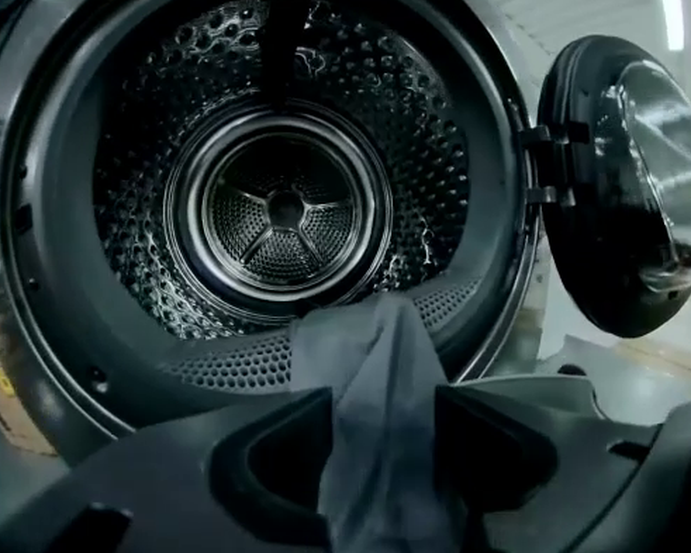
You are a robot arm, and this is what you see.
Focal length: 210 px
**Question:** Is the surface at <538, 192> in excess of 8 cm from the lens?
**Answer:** Yes

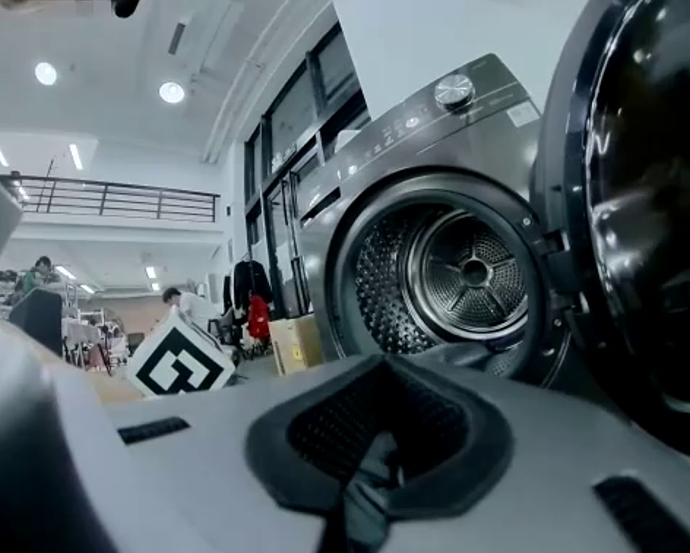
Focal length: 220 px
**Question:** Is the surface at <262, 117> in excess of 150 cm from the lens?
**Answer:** Yes

